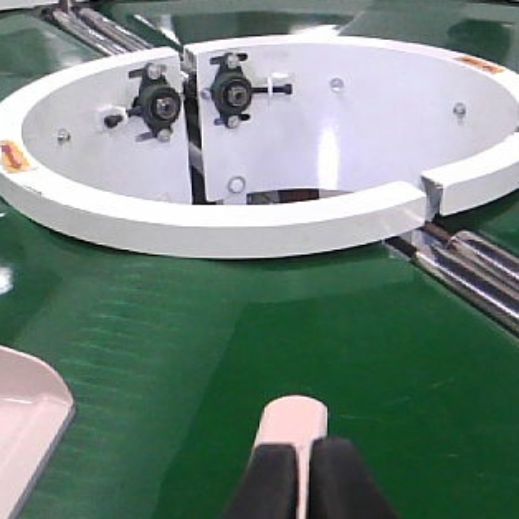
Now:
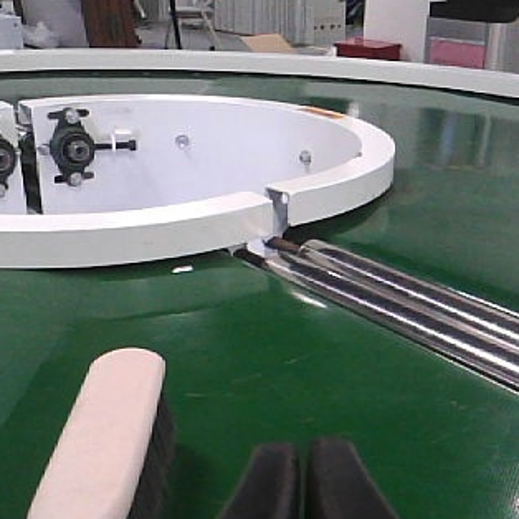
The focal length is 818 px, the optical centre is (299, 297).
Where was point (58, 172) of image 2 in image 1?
[218, 115]
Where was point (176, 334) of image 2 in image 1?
[332, 343]
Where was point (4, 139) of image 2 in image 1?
[170, 87]
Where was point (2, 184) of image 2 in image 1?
[167, 129]
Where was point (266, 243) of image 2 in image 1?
[418, 229]
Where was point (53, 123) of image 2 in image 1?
[215, 68]
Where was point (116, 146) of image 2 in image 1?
[272, 90]
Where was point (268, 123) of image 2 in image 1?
[424, 71]
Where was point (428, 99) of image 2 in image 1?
out of view
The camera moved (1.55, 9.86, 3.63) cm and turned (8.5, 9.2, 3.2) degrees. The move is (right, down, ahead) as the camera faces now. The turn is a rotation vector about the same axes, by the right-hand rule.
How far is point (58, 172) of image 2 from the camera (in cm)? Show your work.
In image 1: (218, 115)
Lens distortion: small
Corrected for the turn = (218, 115) rotated by (-8.5, -9.2, -3.2) degrees = (78, 244)
Disparity in y = 244 - 172 = 72 px
Pixels from centre = 244 - 297 = -53 px
Depth = (focal length * move down - pixels from centre * move ahead) / disparity = (818 * 9.86 - (-53) * 3.63) / 72 = (8065.48 - (-192.39)) / 72 = 8257.87 / 72 = 114.7 cm
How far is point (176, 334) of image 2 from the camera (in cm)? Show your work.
In image 1: (332, 343)
Lens distortion: small
Corrected for the turn = (332, 343) rotated by (-8.5, -9.2, -3.2) degrees = (205, 469)
Disparity in y = 469 - 334 = 135 px
Pixels from centre = 469 - 297 = 172 px
Depth = (focal length * move down - pixels from centre * move ahead) / disparity = (818 * 9.86 - 172 * 3.63) / 135 = (8065.48 - 624.36) / 135 = 7441.12 / 135 = 55.1 cm
